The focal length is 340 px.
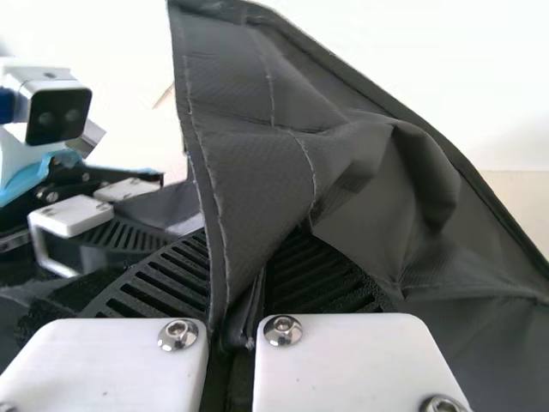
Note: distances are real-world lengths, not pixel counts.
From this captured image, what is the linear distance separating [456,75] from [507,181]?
0.16m

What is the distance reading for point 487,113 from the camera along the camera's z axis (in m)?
0.37

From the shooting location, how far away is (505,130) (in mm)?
379

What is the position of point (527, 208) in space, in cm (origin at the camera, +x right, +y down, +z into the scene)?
(29.5, 0.3, 38.9)

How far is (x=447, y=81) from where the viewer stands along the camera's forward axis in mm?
369

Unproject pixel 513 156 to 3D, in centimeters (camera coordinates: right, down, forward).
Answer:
(29.0, -5.9, 40.6)

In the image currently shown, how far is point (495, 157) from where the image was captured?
425 mm

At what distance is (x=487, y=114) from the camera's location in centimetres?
37.5

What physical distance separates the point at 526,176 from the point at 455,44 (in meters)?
0.20

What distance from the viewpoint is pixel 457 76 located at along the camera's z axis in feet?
1.17

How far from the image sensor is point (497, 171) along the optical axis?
44.5cm

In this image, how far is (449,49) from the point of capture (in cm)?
34.4

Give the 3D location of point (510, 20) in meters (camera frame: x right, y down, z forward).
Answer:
(0.218, -0.171, 0.308)

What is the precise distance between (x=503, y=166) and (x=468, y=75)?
5.80 inches

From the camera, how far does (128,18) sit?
2.198ft
